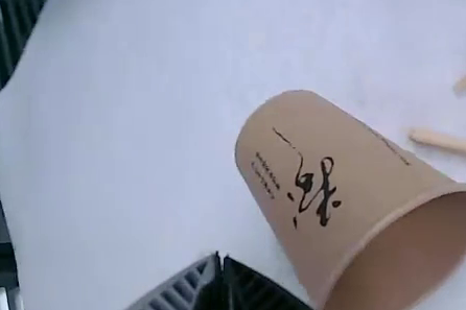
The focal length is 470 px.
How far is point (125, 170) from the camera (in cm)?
37.7
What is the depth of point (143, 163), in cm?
35.9
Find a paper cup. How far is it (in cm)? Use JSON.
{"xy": [372, 225], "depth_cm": 13.0}
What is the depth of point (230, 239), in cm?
28.8
